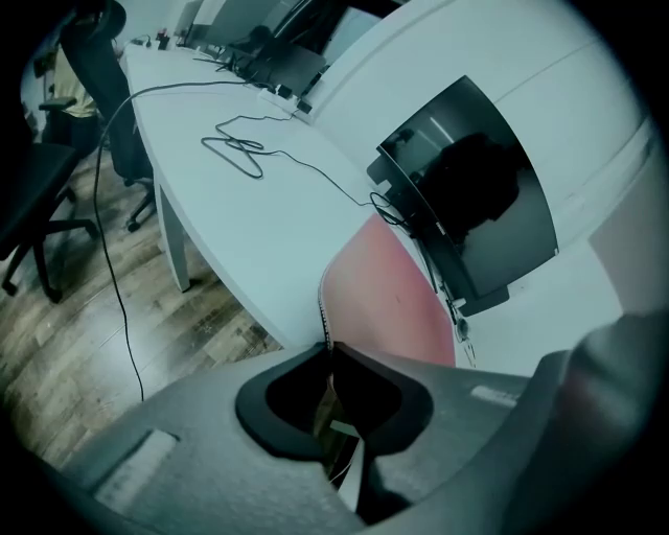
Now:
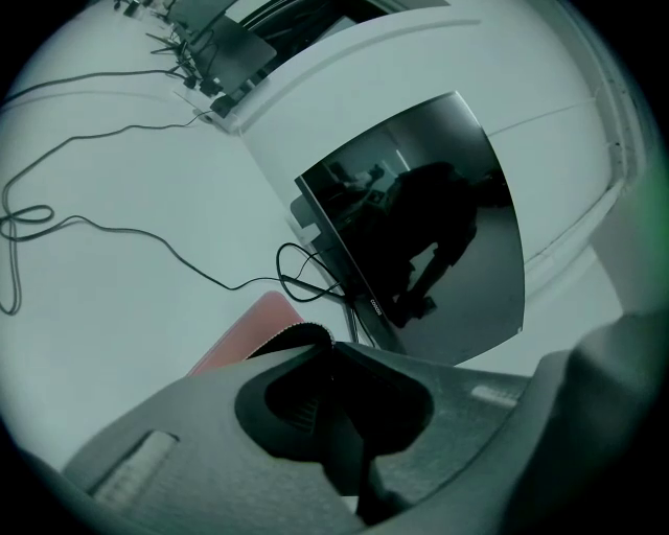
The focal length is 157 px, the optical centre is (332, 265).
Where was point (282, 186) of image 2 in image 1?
[356, 159]
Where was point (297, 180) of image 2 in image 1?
[378, 148]
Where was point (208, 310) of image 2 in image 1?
[355, 209]
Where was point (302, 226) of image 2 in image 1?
[377, 183]
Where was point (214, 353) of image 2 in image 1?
[364, 227]
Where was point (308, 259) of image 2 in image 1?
[386, 204]
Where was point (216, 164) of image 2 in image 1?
[319, 143]
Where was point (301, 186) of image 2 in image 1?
[381, 152]
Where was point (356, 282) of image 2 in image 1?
[425, 211]
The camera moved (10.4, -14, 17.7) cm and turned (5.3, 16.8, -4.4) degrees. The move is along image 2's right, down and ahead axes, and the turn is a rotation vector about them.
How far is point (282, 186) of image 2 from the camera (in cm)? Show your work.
Match in image 1: (356, 159)
Lens distortion: too large to triangulate
Depth ≈ 45.1 cm
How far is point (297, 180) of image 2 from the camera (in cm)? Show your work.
Match in image 1: (378, 148)
Lens distortion: too large to triangulate
Depth ≈ 27.8 cm
